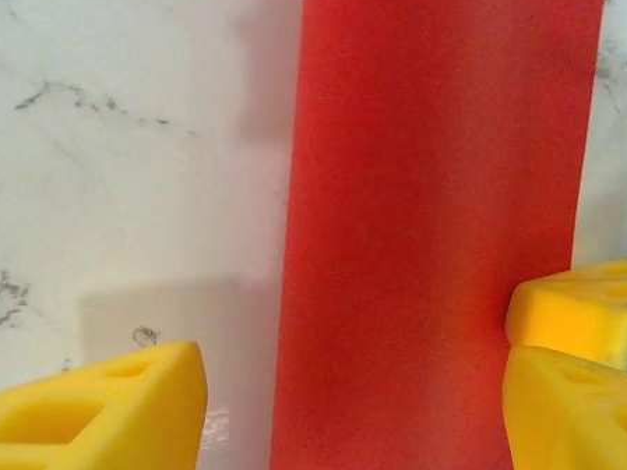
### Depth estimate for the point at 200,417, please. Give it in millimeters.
95 millimeters

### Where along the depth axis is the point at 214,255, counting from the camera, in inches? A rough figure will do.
4 inches

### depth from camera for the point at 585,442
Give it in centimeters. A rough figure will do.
6 centimeters

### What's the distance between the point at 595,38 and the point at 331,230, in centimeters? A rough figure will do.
9 centimeters

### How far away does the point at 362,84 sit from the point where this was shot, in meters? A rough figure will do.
0.11 meters

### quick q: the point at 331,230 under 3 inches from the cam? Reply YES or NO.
NO

